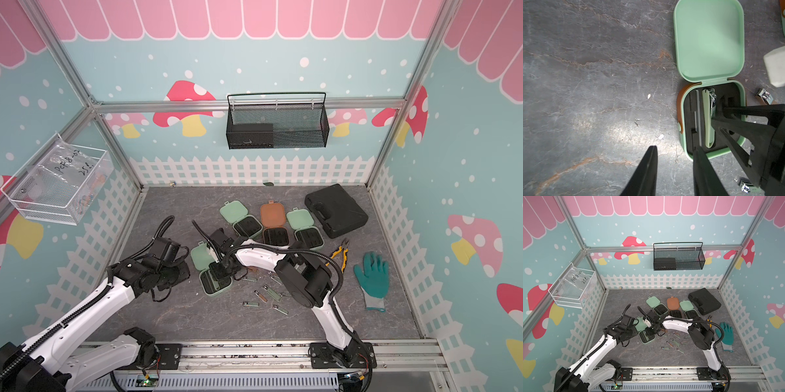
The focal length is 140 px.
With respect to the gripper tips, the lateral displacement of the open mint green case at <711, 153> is 5.8 centimeters to the right.
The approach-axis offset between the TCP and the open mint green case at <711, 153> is 7.6 centimeters.
